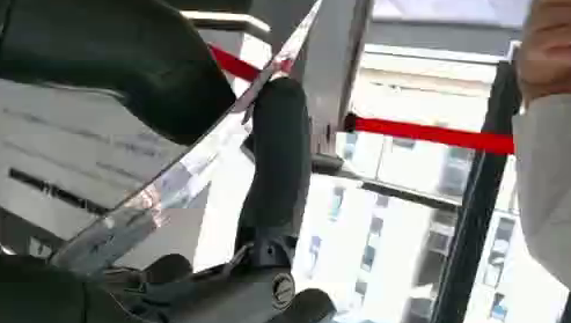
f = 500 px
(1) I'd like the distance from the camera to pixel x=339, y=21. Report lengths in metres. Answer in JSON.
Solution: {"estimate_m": 1.36}
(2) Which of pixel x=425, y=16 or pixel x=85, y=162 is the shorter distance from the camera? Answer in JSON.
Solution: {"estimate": "pixel x=425, y=16"}
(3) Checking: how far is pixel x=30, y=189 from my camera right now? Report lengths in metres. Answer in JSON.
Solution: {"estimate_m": 4.11}
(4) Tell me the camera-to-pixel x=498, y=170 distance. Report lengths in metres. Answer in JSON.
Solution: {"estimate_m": 3.22}
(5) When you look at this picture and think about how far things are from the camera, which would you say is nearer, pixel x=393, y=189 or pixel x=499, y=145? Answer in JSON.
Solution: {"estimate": "pixel x=499, y=145"}
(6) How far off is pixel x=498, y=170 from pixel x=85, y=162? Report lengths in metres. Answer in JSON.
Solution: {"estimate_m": 2.94}
